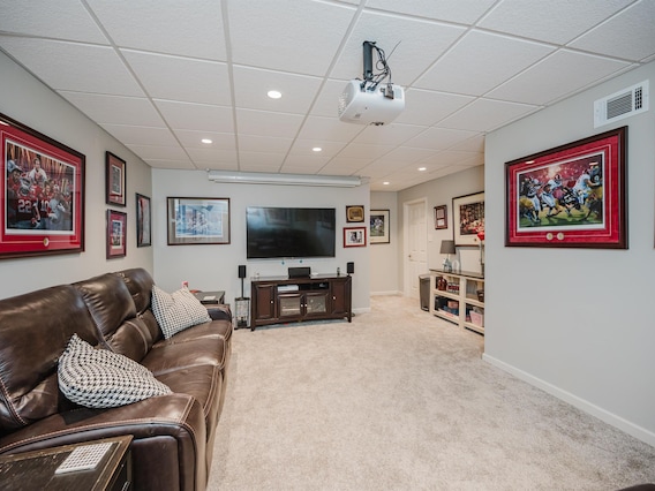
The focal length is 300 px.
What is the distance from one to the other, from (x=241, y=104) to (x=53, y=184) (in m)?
1.39

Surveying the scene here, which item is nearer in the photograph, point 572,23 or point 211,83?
point 572,23

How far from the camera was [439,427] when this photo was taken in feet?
6.71

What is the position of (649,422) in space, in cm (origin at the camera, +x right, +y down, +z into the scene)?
(203, 112, 189)

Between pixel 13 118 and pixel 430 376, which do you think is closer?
pixel 13 118

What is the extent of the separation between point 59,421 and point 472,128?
11.5ft

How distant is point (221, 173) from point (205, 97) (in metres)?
2.27

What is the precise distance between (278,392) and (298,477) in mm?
922

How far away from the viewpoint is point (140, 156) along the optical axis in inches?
145

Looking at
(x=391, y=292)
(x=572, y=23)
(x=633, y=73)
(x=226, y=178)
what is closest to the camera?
(x=572, y=23)

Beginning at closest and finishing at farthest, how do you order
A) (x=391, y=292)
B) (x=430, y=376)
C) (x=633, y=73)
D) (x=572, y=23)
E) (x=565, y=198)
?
(x=572, y=23) → (x=633, y=73) → (x=565, y=198) → (x=430, y=376) → (x=391, y=292)

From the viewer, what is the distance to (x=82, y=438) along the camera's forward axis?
43.7 inches

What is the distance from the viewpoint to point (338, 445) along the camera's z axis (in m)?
1.86

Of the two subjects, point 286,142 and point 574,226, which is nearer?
point 574,226

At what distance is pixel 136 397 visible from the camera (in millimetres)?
1318

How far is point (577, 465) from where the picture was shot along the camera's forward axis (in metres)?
1.70

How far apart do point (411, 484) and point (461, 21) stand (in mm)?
2363

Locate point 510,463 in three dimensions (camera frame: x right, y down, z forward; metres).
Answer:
(1.04, 1.25, 1.71)

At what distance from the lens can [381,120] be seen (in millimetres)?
1745

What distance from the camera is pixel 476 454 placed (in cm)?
179

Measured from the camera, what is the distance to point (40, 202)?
6.15 ft

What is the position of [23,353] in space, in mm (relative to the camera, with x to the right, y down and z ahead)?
(-1257, 446, 1240)

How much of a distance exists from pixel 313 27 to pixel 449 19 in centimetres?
66
